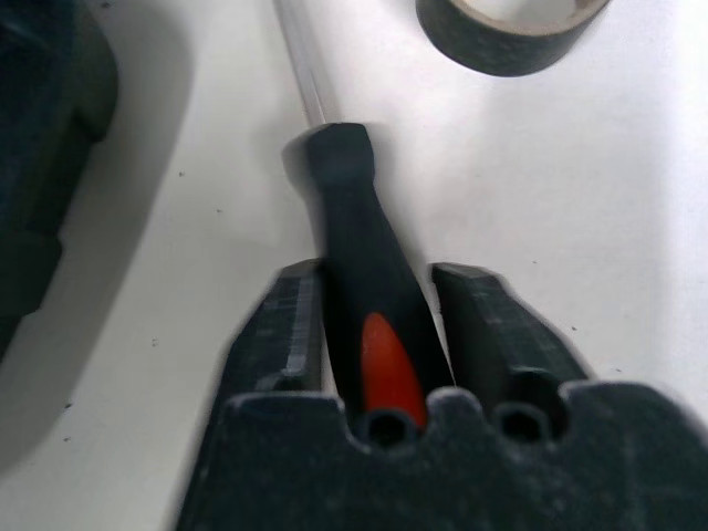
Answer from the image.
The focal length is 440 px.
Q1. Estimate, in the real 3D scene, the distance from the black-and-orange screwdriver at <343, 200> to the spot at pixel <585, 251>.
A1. 64 mm

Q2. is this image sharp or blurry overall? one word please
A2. blurry

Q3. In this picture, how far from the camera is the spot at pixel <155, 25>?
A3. 119 mm

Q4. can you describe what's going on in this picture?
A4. a dark two-fingered gripper reaches in from the bottom, with the handle of a screwdriver between its fingers. the surface below is pale with a few dark specks on it. a ring that looks like a roll of tape sits near the top, and a bulky dark object is at the left edge.

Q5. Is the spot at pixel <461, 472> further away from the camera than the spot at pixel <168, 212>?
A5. No

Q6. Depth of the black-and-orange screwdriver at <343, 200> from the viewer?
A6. 102 mm

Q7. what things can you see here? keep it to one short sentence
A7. a screwdriver, a dark gripper, what looks like a roll of tape, and a dark object at the left edge, all over a pale surface.

